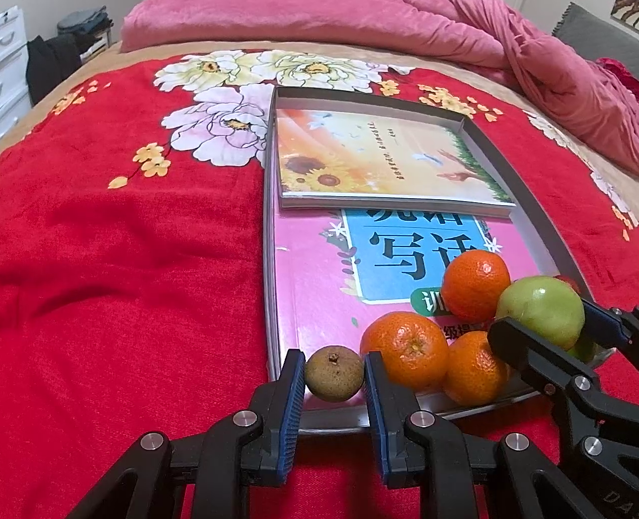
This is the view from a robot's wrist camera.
camera to pixel [249, 228] distance pls
19.6 centimetres.

More than 5.2 centimetres between the camera and the small brown round fruit at [335, 374]?
Yep.

Quick one: the sunflower book at [384, 167] or pixel [513, 112], which is farther out from the camera?
Pixel [513, 112].

is the grey tray at [510, 175] behind pixel [399, 356] depth-wise
Yep.

Estimate depth: the pink duvet at [394, 21].
52.1 centimetres.

